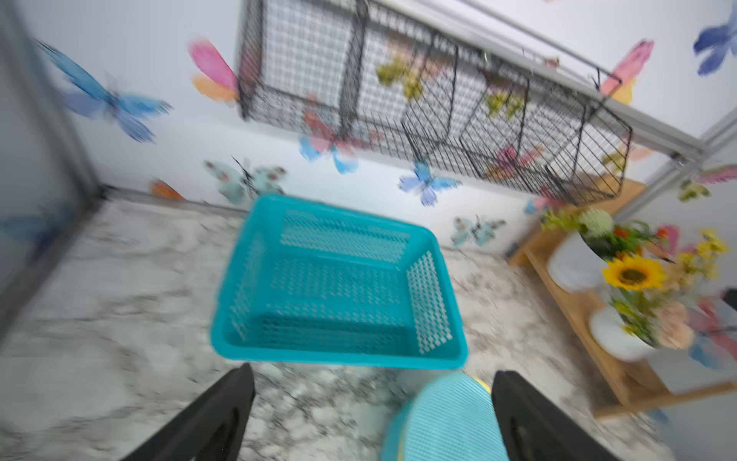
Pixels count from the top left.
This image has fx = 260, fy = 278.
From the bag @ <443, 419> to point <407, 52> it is 18.6 inches.
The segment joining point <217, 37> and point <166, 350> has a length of 15.9 inches.
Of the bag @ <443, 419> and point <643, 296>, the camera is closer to the bag @ <443, 419>.
